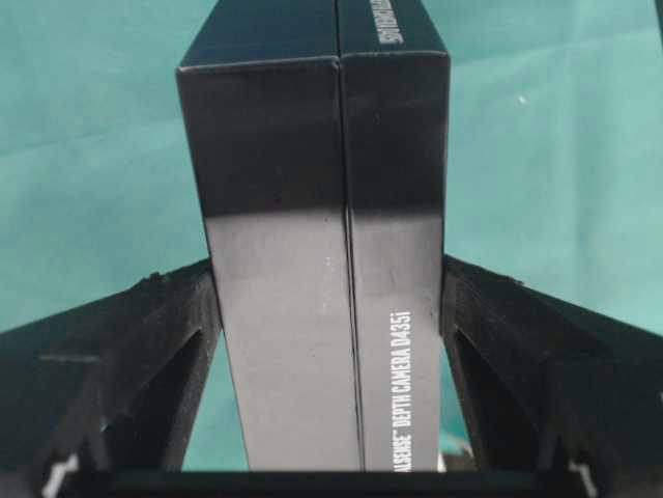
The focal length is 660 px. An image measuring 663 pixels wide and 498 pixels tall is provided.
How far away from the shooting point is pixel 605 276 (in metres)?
0.380

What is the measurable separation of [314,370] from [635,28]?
263mm

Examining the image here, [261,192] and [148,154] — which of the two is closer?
[261,192]

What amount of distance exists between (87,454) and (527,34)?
29.2cm

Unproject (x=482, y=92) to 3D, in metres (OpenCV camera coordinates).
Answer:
(0.080, -0.075, 0.327)

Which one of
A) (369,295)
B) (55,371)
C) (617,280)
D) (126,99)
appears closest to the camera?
(55,371)

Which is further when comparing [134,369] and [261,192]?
[261,192]

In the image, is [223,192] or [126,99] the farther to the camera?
[126,99]

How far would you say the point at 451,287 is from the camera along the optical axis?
145 millimetres

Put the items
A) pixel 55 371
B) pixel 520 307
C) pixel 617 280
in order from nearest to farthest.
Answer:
pixel 55 371 < pixel 520 307 < pixel 617 280

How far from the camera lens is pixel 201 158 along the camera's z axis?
0.417ft

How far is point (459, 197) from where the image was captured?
0.351 m

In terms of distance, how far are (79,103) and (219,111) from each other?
0.716ft

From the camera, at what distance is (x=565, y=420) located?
90 millimetres

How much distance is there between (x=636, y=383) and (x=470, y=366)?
5.1 cm

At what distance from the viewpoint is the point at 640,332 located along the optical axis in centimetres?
10.3

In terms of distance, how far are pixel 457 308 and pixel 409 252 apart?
0.016 meters

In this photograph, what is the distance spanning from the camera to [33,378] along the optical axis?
9.0cm

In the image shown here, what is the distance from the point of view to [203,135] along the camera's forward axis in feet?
0.407

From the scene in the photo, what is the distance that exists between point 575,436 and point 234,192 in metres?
0.076

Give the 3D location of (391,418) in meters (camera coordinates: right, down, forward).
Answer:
(0.017, 0.044, 0.164)

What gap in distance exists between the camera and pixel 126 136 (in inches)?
12.68

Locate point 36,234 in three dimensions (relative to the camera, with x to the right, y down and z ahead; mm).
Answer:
(-147, -5, 341)
